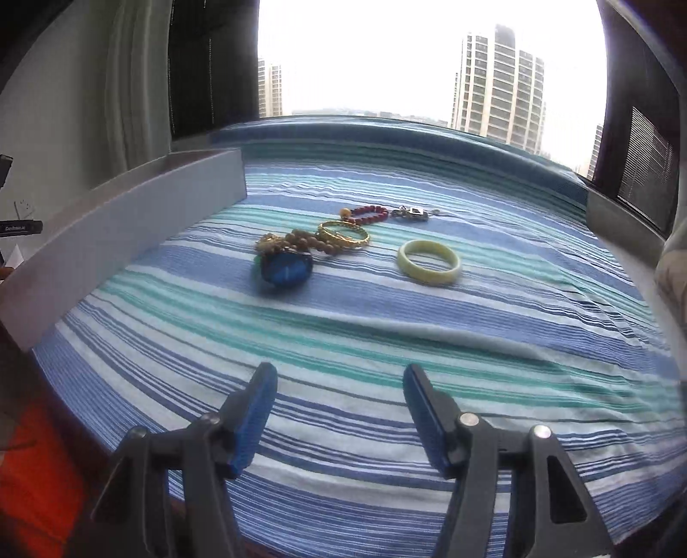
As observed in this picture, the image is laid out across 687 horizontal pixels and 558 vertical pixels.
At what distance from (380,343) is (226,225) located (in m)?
0.290

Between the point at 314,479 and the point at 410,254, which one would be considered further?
the point at 410,254

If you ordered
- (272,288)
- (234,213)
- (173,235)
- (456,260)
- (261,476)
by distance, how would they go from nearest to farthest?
(261,476) → (272,288) → (456,260) → (173,235) → (234,213)

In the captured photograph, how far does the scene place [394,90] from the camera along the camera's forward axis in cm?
65.0

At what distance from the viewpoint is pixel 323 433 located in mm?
150

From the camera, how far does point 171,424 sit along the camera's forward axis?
142mm

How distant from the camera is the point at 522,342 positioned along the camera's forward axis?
19.3 centimetres

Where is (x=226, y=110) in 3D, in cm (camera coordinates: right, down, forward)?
(-44.0, -71.4, 76.6)

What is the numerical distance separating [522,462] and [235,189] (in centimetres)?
50.9

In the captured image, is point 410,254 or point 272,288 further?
point 410,254

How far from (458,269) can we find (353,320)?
0.138 metres

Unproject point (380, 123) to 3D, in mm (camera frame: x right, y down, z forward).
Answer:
(113, -485, 626)

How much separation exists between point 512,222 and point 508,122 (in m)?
0.500

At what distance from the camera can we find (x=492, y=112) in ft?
1.938

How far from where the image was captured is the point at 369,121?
652 mm

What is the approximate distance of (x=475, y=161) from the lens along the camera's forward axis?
0.572 meters

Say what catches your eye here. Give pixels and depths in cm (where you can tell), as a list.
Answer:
- gold bangle (343, 234)
- dark bar (20, 227)
- blue-faced watch (286, 270): 24.8 cm
- wooden bead bracelet (309, 240)
- striped cloth (343, 343): 20.7 cm
- pale green bangle (429, 262)

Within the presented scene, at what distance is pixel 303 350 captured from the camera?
0.200 m
